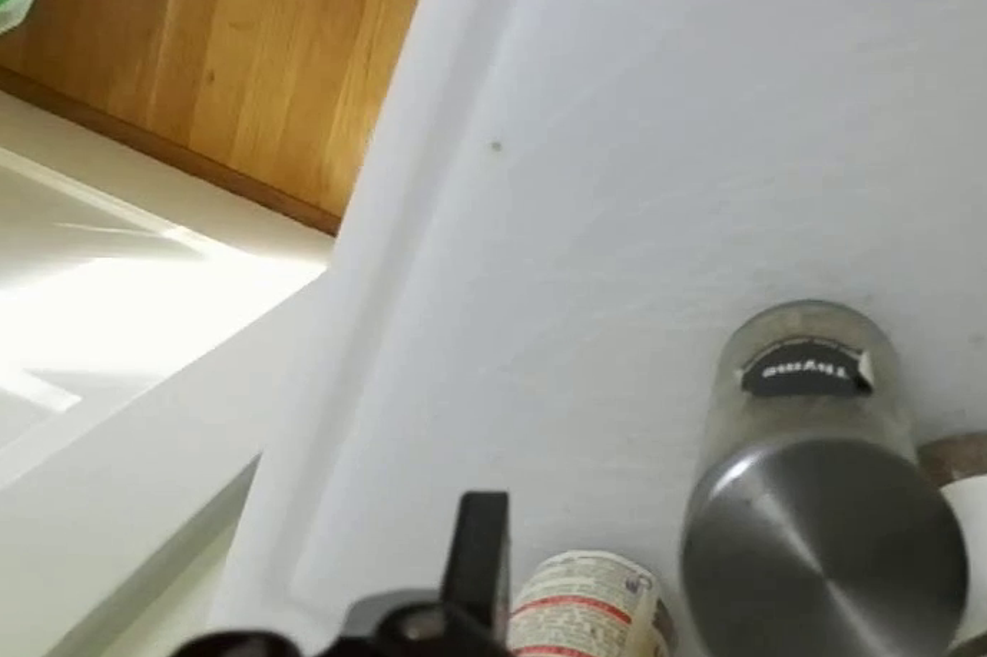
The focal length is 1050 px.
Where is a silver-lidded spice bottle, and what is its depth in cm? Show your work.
Position in the image: (824, 560)
Edge pixels: (681, 557), (922, 471)
Span in pixels = √((922 − 681)² + (557 − 471)²) = 256 px
Actual span ≈ 3.9 cm
Distance = focal length × actual span ÷ span in pixels = 1050 × 3.9 ÷ 256 = 16.0 cm
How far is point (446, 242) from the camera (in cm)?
25.8
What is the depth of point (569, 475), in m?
0.276
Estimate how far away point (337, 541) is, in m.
0.306
